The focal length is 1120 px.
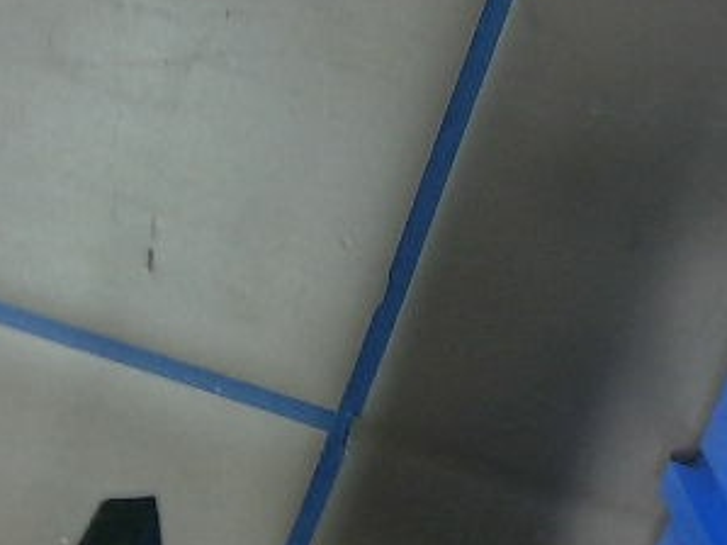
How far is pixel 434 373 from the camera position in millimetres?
487

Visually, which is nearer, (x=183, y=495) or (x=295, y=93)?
(x=295, y=93)

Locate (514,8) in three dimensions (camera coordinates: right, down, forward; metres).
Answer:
(0.060, -0.105, 0.440)

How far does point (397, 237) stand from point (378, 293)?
0.026m

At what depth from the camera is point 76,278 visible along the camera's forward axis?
0.485 m

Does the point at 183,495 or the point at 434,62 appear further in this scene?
the point at 183,495

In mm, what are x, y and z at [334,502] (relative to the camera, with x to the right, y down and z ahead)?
(-13, 100, 507)

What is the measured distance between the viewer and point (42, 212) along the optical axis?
47.8 cm

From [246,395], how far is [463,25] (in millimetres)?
183

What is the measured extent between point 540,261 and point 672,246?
54 mm

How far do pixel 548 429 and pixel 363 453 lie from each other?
81mm

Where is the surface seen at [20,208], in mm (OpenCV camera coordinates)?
(-145, -27, 478)

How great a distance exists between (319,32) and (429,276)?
0.365 feet

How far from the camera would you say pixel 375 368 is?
48.8cm

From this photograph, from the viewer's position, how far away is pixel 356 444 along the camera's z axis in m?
0.498

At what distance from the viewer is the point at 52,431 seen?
1.662ft

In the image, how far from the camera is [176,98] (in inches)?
18.12

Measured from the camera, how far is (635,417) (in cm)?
48.6

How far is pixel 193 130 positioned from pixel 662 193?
0.195 meters

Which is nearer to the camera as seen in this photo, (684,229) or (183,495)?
(684,229)

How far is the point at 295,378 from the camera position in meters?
0.491
